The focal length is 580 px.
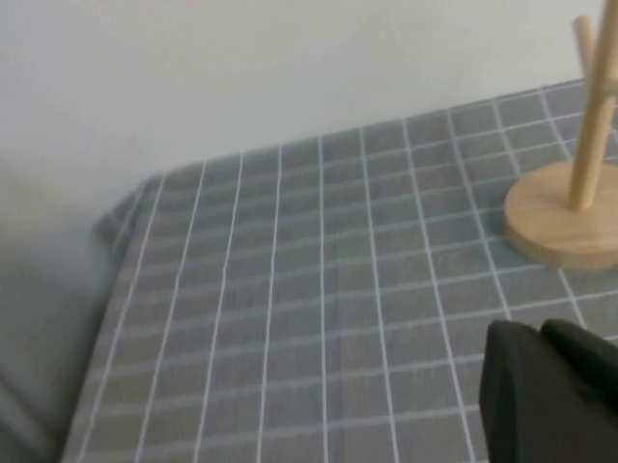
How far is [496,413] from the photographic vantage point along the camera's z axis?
81 mm

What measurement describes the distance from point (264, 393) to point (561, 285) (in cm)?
23.9

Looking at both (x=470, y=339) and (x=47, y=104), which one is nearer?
(x=470, y=339)

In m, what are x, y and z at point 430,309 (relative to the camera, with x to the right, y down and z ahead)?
(0.100, 0.055, 0.461)

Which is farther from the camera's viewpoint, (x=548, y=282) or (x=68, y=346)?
(x=68, y=346)

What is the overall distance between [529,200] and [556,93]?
0.196 meters

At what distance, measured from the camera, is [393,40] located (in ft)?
1.971

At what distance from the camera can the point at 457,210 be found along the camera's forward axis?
1.756 feet

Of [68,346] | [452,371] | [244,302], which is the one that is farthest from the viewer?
[68,346]

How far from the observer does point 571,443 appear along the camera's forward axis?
0.068m

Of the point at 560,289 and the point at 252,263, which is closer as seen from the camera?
the point at 560,289

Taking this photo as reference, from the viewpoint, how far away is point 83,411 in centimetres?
48.0

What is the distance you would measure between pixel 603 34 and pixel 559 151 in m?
0.197

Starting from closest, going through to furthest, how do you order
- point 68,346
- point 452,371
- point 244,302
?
point 452,371 < point 244,302 < point 68,346

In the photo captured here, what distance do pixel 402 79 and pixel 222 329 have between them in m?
0.331

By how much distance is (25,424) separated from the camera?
57.4 cm

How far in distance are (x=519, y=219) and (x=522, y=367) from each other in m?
0.420

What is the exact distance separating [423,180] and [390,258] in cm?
10.8

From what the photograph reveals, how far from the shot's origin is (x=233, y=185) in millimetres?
657

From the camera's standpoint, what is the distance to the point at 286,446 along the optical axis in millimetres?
408

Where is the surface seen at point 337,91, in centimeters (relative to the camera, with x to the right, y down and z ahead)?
(3.8, -16.1, 63.8)

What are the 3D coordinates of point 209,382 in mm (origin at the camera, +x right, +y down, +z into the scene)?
(-74, 114, 466)

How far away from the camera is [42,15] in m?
0.575
